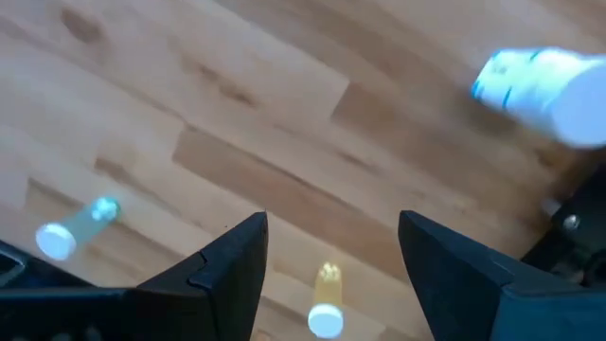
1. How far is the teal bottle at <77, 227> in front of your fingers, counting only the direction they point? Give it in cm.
About 11.4 centimetres
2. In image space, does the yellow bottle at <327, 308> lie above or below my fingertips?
Below
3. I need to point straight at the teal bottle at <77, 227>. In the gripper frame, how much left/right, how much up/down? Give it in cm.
19.4 centimetres to the left and 7.0 centimetres down
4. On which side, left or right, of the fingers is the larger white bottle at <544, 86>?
Right
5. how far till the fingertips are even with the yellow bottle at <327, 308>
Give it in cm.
About 8.5 centimetres
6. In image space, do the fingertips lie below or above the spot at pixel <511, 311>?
Above
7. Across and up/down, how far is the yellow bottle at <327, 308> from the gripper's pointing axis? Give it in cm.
0.4 centimetres to the right and 12.3 centimetres down
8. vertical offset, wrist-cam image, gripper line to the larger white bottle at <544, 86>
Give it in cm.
4.3 centimetres up
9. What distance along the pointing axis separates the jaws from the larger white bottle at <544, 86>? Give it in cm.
About 5.5 centimetres
